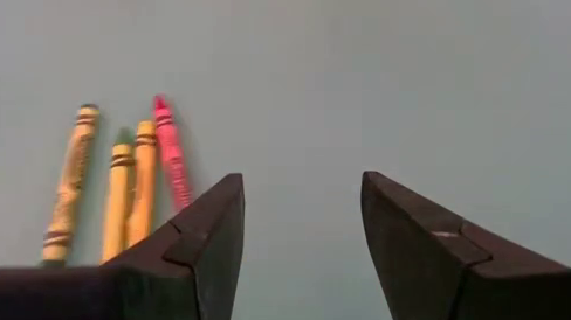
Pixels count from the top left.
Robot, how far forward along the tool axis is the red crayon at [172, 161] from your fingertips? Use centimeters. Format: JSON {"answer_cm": 6.1}
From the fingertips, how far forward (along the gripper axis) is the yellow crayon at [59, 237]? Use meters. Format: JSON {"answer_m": 0.037}
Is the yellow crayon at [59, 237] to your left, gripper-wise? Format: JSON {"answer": true}
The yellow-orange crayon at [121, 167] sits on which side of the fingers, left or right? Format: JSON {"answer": "left"}
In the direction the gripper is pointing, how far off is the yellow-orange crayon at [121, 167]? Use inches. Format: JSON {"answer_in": 2.4}
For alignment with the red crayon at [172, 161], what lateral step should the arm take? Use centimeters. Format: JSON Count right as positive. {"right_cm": -5.3}
